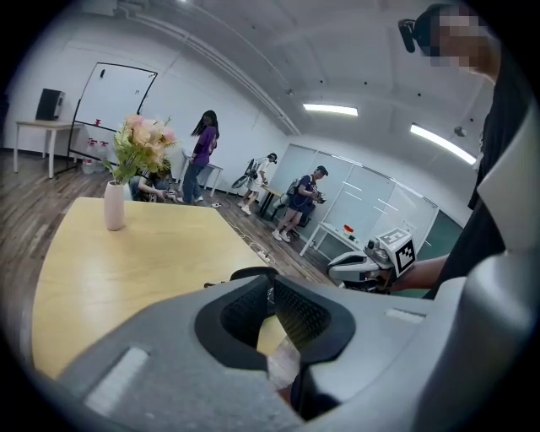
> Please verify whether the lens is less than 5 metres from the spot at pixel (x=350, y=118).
yep
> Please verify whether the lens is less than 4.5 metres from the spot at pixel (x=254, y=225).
yep
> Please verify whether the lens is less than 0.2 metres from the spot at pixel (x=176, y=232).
nope
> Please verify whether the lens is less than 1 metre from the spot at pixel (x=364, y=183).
nope
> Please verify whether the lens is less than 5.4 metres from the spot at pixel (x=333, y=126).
yep
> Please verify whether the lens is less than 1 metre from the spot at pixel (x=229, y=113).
nope
